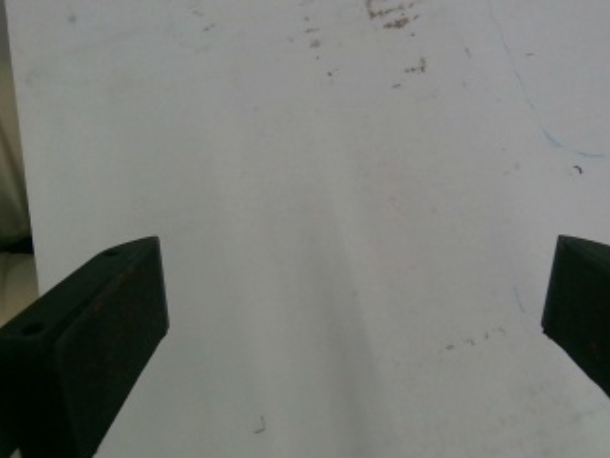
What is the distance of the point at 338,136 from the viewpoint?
0.786 feet

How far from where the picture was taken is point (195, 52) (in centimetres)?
25.5

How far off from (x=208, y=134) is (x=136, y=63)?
6.7 cm

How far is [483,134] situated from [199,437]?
22.4 cm

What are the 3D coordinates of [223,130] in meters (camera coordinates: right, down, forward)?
(-0.047, -0.057, 0.243)

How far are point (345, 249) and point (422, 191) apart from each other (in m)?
0.05

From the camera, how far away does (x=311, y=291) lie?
0.22 meters

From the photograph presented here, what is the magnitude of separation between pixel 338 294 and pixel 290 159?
8.1 centimetres

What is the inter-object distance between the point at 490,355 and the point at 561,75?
0.17 metres

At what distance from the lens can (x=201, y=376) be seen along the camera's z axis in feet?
0.69

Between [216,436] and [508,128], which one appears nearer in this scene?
[216,436]

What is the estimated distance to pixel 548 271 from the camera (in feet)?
0.72

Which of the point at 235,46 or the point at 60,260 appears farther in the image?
the point at 235,46

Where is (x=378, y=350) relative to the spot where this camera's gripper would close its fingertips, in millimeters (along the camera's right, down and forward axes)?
(26, 55, 99)

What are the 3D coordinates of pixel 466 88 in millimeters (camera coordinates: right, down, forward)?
(97, -84, 246)

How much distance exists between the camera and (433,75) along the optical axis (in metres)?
0.25

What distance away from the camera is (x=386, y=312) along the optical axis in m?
0.21

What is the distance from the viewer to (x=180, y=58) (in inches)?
10.03

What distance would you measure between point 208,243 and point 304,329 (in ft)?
0.23

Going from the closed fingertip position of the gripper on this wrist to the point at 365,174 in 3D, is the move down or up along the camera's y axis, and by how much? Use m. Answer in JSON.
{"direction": "up", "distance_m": 0.037}

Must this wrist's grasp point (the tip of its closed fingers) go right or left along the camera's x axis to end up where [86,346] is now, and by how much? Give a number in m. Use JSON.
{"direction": "left", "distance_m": 0.046}

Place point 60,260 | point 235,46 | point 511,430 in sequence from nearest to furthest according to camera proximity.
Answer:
point 511,430, point 60,260, point 235,46

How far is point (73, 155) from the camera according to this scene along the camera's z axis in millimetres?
241

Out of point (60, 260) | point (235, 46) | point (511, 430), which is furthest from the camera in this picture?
point (235, 46)

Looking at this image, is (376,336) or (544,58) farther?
(544,58)

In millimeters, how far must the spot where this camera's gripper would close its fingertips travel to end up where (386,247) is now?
116

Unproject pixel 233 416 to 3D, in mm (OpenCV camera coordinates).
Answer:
(-35, 92, 204)
